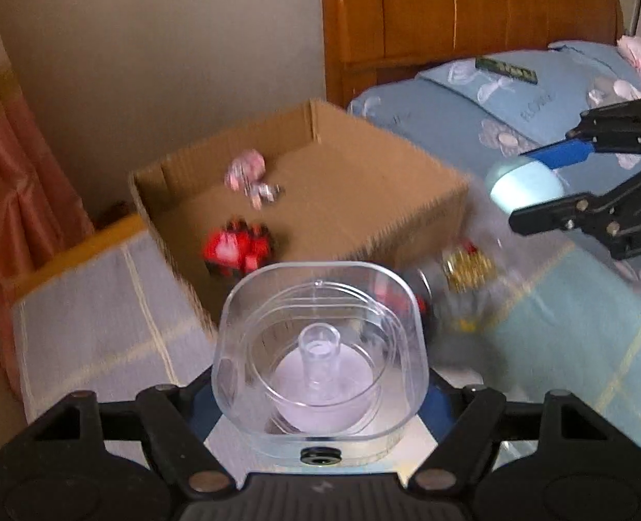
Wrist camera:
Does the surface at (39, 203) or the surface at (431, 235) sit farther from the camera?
It's the surface at (39, 203).
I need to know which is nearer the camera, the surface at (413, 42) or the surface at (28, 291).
It's the surface at (28, 291).
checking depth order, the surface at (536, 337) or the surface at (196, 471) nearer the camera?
Going with the surface at (196, 471).
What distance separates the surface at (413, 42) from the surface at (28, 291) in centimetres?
Somewhere around 95.9 centimetres.
